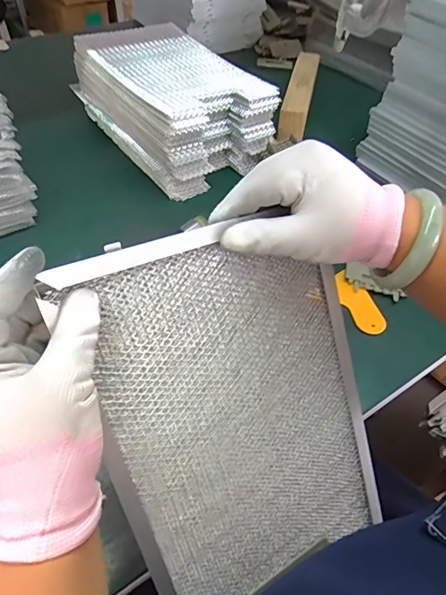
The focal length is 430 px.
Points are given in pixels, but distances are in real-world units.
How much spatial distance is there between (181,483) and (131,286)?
5.71 inches

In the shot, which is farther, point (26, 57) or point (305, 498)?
point (26, 57)

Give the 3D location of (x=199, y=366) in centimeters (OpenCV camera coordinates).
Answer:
(-1.6, 4.7, 29.1)

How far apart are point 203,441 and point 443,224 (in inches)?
8.55

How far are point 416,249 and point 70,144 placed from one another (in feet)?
2.34

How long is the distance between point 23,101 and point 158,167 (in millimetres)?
645

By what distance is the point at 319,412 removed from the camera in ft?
1.18

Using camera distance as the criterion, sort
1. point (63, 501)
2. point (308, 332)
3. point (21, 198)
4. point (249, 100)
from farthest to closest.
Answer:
1. point (249, 100)
2. point (21, 198)
3. point (308, 332)
4. point (63, 501)

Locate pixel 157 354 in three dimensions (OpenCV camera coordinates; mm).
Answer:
(-42, 37, 276)

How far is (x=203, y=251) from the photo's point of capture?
280mm

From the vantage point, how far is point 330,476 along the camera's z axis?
37.5 centimetres

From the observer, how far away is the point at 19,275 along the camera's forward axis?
0.22m

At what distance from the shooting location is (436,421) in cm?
61.5

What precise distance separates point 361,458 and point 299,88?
675mm

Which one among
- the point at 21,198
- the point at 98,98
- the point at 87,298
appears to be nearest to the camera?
the point at 87,298

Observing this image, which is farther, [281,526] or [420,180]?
[420,180]

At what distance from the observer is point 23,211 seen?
1.964 ft

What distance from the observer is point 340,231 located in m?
0.26

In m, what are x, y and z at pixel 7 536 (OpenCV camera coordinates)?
(-0.104, 0.115, 0.205)

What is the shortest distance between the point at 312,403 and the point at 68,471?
20.7 cm

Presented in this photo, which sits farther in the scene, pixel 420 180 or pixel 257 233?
pixel 420 180

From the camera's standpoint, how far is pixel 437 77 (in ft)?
2.00

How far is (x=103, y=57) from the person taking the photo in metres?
0.71
